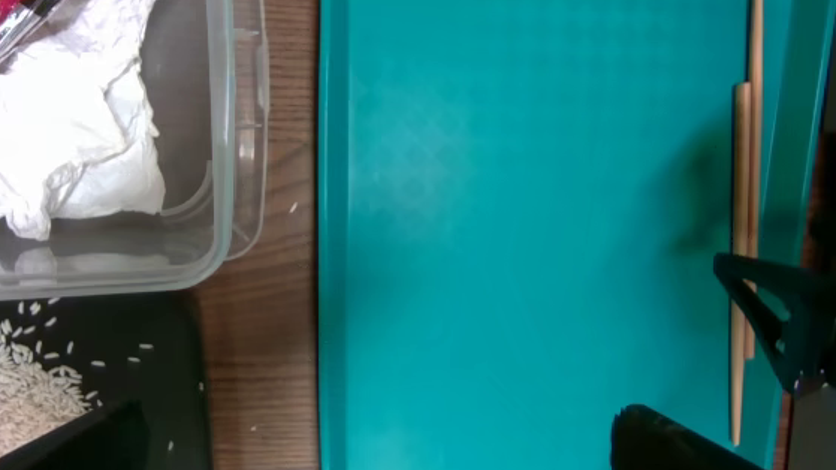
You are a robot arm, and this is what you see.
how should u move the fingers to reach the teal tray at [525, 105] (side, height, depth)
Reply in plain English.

Head 8.3 centimetres to the right, 2.5 centimetres up and 21.8 centimetres forward.

